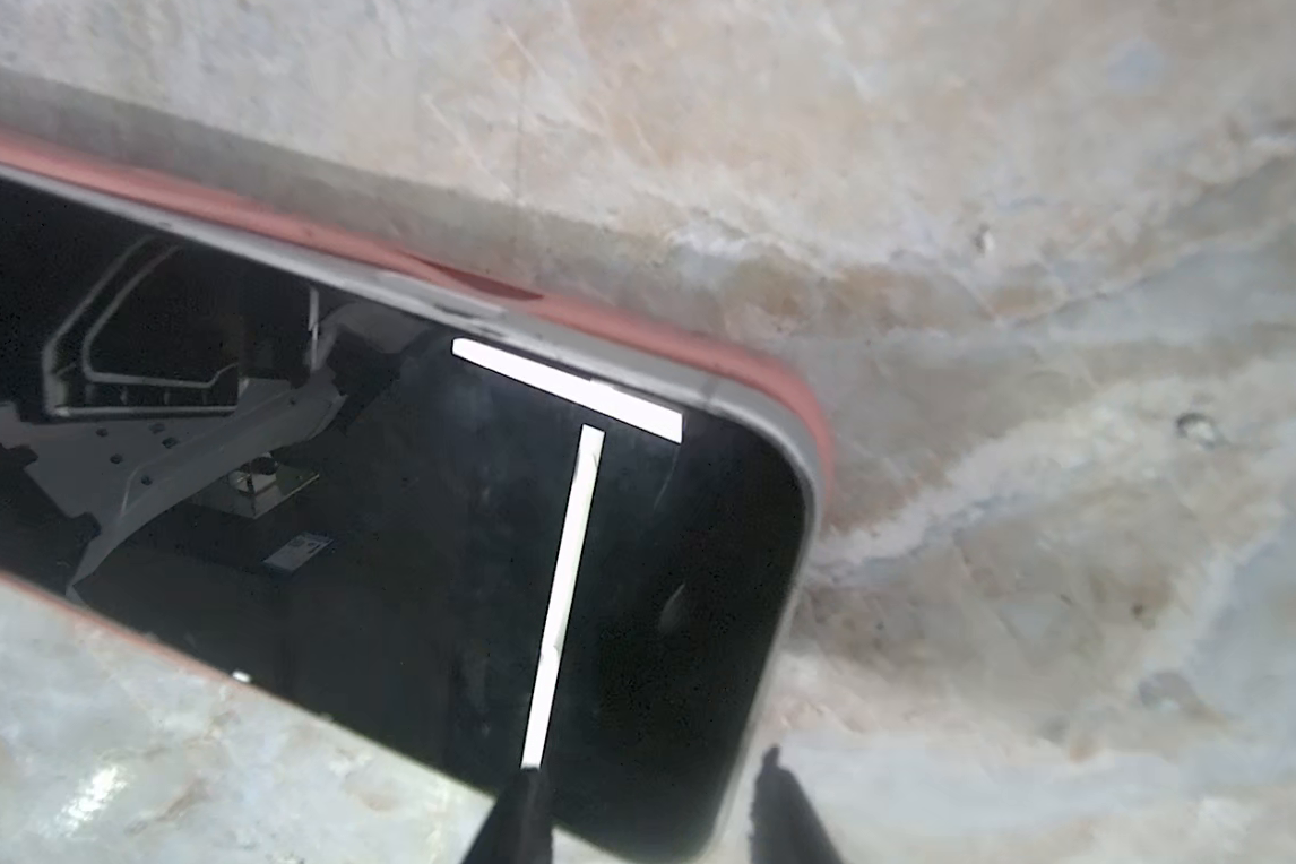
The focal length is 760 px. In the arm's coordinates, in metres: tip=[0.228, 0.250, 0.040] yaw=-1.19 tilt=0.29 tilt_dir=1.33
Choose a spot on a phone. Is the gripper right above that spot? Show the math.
Phone: pixel (455, 501)
Where the gripper would land: (671, 713)
Gap right in the image ≈ -0.032 m
Gap up in the image ≈ 0.029 m
Image right, in the arm's axes = (cos(yaw), sin(yaw)) = (cos(-1.19), sin(-1.19)) = (0.372, -0.928)
Image up, in the arm's axes = (-sin(yaw), cos(yaw)) = (0.928, 0.372)
Move = gap right × image right + gap up × image up = -0.032 × (0.372, -0.928) + 0.029 × (0.928, 0.372) = (0.015, 0.040) m
New position = tip + move = (0.228, 0.250) + (0.015, 0.040) = (0.243, 0.290) m
Distance to move = √(0.015² + 0.040²) = 0.043 m
Lined up (within 0.02 m)? 0.043 ≥ 0.02, so no
